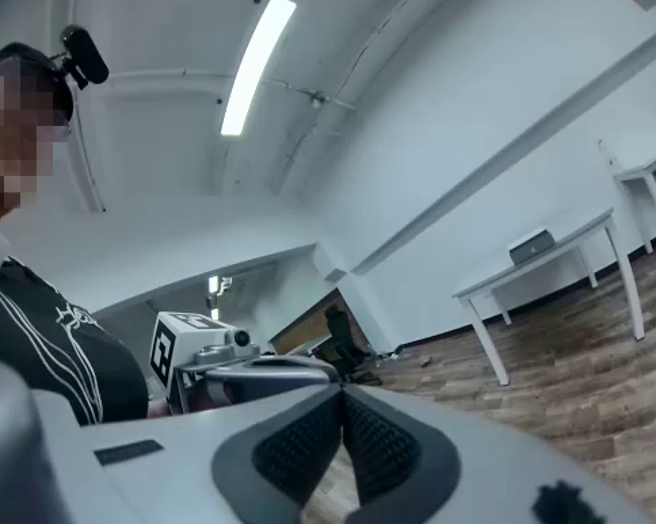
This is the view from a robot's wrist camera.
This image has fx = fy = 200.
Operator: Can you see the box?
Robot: Yes.
